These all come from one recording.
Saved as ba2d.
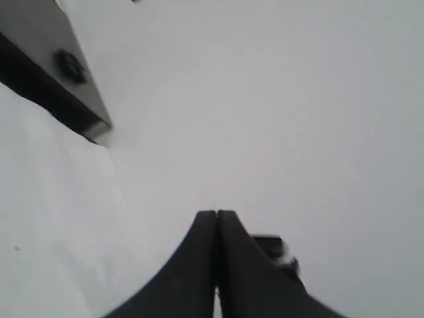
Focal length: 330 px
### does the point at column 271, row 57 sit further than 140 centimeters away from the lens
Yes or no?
No

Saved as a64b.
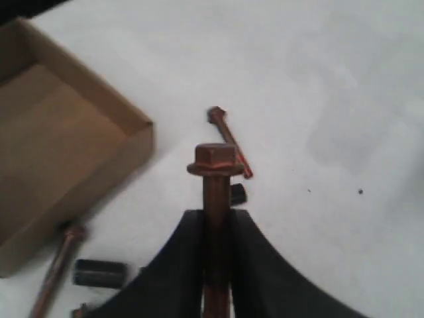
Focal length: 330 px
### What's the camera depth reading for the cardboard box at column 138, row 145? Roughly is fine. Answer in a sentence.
As far as I can tell, the cardboard box at column 138, row 145 is 25 centimeters from the camera.

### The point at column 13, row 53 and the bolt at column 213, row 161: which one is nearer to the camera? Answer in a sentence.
Out of the point at column 13, row 53 and the bolt at column 213, row 161, closest to the camera is the bolt at column 213, row 161.

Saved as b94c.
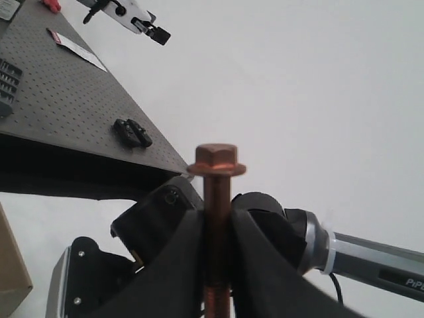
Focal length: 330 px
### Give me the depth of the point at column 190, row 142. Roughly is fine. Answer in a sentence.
From where the picture was taken, the point at column 190, row 142 is about 100 centimeters away.

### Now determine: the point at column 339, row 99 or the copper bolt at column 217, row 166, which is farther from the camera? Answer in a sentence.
Of the point at column 339, row 99 and the copper bolt at column 217, row 166, the one farther from the camera is the point at column 339, row 99.

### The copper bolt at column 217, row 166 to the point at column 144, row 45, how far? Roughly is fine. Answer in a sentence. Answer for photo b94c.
From the copper bolt at column 217, row 166 to the point at column 144, row 45 it is 113 centimeters.

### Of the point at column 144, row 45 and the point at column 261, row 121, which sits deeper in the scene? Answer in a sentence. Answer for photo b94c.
Between the point at column 144, row 45 and the point at column 261, row 121, the greater distance from the camera belongs to the point at column 144, row 45.

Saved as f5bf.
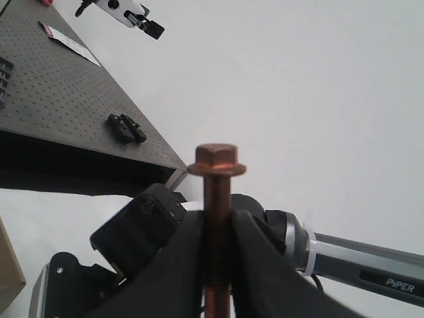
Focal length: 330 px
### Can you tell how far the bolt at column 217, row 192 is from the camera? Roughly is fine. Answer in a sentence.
The range from the camera to the bolt at column 217, row 192 is 10 centimeters.

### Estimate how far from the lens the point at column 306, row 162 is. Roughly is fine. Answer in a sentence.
The point at column 306, row 162 sits 79 centimeters from the camera.

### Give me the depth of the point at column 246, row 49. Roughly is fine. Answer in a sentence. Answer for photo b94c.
The point at column 246, row 49 is at a depth of 93 centimeters.

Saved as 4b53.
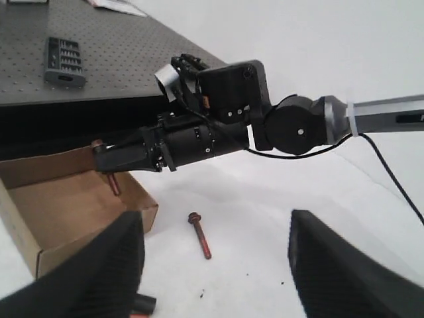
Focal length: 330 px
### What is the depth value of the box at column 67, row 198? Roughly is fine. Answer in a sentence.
The z-distance from the camera to the box at column 67, row 198 is 45 centimeters.

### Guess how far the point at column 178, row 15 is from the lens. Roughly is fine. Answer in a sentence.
The depth at the point at column 178, row 15 is 114 centimeters.

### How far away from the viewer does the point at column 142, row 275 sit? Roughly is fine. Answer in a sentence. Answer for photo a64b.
Measured from the camera, the point at column 142, row 275 is 8 centimeters away.

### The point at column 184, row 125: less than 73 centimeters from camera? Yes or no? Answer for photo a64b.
Yes

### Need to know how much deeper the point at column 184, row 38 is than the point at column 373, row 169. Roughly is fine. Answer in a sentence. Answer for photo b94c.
The range offset of the point at column 184, row 38 beyond the point at column 373, row 169 is 34 centimeters.

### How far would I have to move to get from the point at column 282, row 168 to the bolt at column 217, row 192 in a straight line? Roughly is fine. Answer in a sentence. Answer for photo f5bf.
Measured point to point, the point at column 282, row 168 and the bolt at column 217, row 192 are 73 centimeters apart.

